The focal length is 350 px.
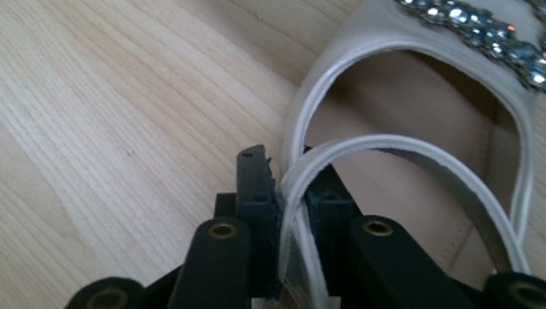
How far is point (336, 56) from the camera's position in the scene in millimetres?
103

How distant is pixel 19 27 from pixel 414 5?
148mm

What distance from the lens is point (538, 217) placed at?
5.51 inches

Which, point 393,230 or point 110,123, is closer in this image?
point 393,230

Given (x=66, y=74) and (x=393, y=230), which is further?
(x=66, y=74)

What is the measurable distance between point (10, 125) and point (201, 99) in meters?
0.077

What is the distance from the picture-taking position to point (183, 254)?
0.429 feet

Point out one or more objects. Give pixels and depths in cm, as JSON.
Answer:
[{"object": "sparkling rhinestone buckle", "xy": [486, 18], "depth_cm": 11.4}, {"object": "cream sandal", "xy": [429, 117], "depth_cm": 14.1}]

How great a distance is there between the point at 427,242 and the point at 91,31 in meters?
0.153

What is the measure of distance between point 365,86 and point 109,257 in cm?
12.0

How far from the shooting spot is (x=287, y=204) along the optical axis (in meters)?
0.082

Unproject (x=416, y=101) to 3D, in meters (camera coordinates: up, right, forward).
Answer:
(0.021, 0.057, 0.141)

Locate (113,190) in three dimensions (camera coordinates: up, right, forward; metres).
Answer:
(-0.014, -0.062, 0.131)

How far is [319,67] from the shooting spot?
0.108m

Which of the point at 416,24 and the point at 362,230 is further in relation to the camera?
the point at 416,24

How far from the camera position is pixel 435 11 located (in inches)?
4.03

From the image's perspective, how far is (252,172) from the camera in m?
0.087

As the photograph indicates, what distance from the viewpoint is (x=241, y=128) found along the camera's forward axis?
13.6cm
